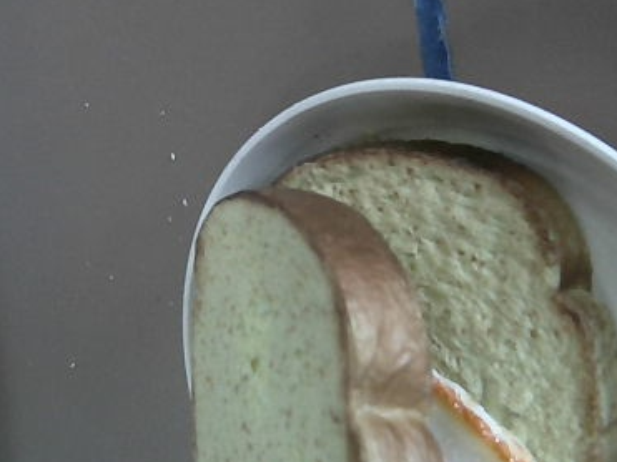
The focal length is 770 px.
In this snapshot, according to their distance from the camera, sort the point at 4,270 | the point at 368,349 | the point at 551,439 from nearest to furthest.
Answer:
the point at 368,349, the point at 551,439, the point at 4,270

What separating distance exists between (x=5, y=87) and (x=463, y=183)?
11.27 inches

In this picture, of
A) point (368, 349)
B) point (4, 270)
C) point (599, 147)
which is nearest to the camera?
point (368, 349)

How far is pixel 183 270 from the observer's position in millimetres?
324

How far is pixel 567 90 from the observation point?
195mm

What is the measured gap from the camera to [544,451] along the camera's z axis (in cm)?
19.6

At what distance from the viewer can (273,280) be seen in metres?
0.17

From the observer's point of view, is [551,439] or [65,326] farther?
[65,326]

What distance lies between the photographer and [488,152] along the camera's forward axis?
0.653 feet

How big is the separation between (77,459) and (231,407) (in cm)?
27.0

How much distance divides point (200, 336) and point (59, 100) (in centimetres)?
20.2

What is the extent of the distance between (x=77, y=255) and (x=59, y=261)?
0.02 metres

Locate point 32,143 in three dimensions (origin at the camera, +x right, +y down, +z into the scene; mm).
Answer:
(-140, -44, 387)

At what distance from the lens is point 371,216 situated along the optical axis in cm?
21.3

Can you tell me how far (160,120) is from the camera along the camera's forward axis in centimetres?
31.2

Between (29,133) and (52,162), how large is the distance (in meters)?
0.02

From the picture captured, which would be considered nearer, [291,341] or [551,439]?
[291,341]

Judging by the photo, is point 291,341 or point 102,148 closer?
point 291,341

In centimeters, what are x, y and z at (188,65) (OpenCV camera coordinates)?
(-4.6, -6.4, 29.3)

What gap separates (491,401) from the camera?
202 millimetres

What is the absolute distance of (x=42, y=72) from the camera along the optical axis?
1.201 ft

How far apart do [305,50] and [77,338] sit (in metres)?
0.22

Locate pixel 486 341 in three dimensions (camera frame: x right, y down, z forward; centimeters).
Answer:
(4.5, 2.8, 19.9)
